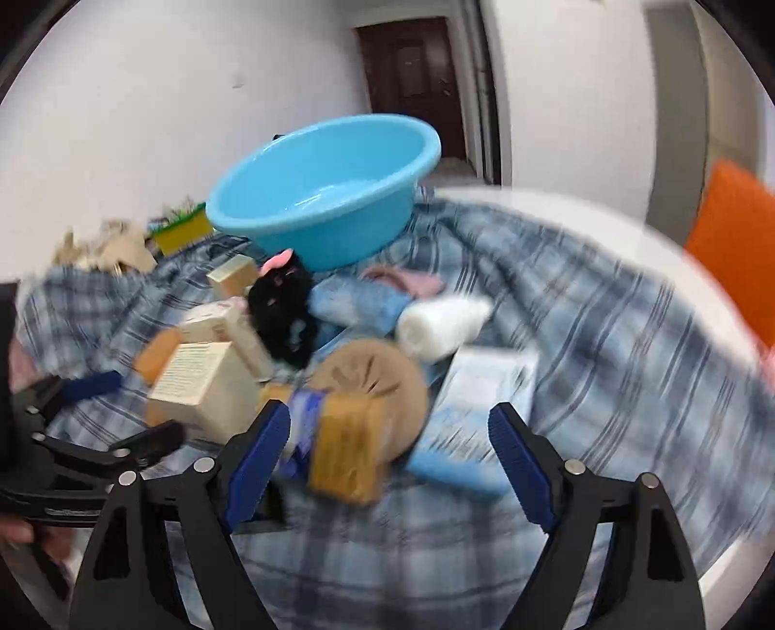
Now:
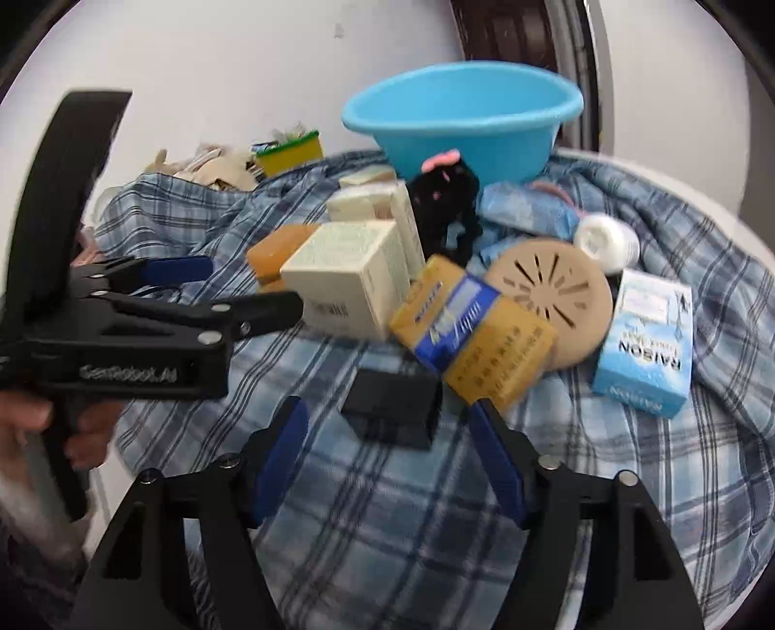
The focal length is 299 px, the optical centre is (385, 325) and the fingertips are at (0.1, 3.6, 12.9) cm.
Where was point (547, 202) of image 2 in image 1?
[371, 296]
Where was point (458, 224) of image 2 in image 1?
[299, 321]
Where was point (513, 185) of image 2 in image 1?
[343, 278]
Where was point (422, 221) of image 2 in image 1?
[264, 325]
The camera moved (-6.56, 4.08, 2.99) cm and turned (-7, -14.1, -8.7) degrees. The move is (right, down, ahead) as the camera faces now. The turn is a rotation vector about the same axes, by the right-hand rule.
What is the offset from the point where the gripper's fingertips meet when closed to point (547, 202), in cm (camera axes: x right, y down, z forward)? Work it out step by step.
Same point in image 1: (371, 296)
Lens distortion: too large to triangulate
Depth by eye ~ 17.0 cm
Right of the camera ~ 11.1 cm
Down from the camera ~ -8.4 cm
Offset = (right, down, depth) - fingertips = (11.1, -8.4, 17.0) - (0.1, 3.6, 12.9) = (11.0, -12.0, 4.1) cm
If I closed now, would that point be between the fingertips? no
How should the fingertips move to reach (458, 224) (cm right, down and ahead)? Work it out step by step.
Same point in image 1: (299, 321)
Lens distortion: too large to triangulate
Depth by eye ~ 22.3 cm
Right of the camera ~ 5.8 cm
Down from the camera ~ -8.0 cm
Offset = (right, down, depth) - fingertips = (5.8, -8.0, 22.3) - (0.1, 3.6, 12.9) = (5.7, -11.6, 9.4) cm
If I closed now, would that point be between the fingertips? no
